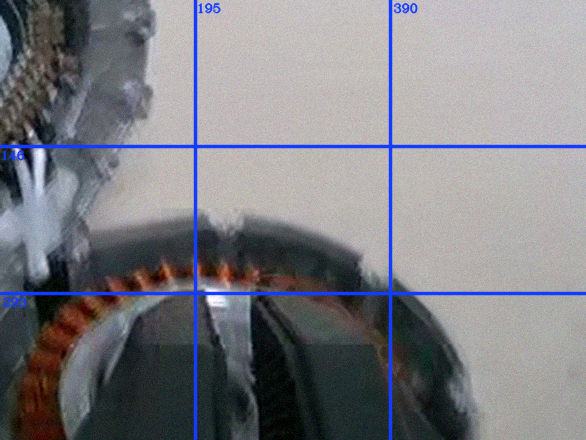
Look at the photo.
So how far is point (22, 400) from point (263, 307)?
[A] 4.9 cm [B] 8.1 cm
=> [B]
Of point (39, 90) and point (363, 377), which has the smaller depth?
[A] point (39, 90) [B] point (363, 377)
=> [B]
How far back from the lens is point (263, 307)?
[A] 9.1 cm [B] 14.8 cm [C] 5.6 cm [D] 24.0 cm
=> [A]
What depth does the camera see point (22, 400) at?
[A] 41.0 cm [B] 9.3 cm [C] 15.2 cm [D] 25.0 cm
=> [C]
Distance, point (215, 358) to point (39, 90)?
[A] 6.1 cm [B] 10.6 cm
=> [B]
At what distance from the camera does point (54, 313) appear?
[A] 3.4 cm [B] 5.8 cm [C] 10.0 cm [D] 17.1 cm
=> [D]
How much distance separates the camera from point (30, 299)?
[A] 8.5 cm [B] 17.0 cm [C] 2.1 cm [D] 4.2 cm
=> [B]
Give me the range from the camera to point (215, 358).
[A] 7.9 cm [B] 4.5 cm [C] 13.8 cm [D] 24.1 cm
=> [A]
